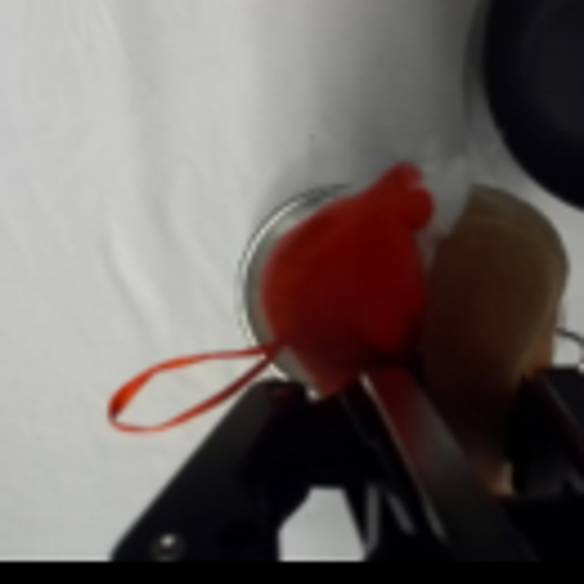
How far does the camera sit from the surface at (x=334, y=101) (centimeters)? Number only. 34.0
What's the camera's distance to the surface at (x=217, y=101) (centimeters)? Number only. 35.1
How distant is the surface at (x=334, y=101) from the surface at (x=294, y=51) (centimeters)? Number only. 3.8
In this picture, how far from the camera is the surface at (x=47, y=244) (centimeters)? Number only. 39.1
Looking at this photo, is the surface at (x=33, y=411) or the surface at (x=303, y=172) farther from where the picture was taken? surface at (x=33, y=411)
Seen from the camera, which is farther off, the surface at (x=65, y=460) or the surface at (x=294, y=51)? surface at (x=65, y=460)
How far is it from the surface at (x=65, y=460) over to the surface at (x=33, y=411) (centimeters)? Number only. 4.4
How far is it from the surface at (x=303, y=172) over to the surface at (x=47, y=244) (centimeters)? Number only. 18.3
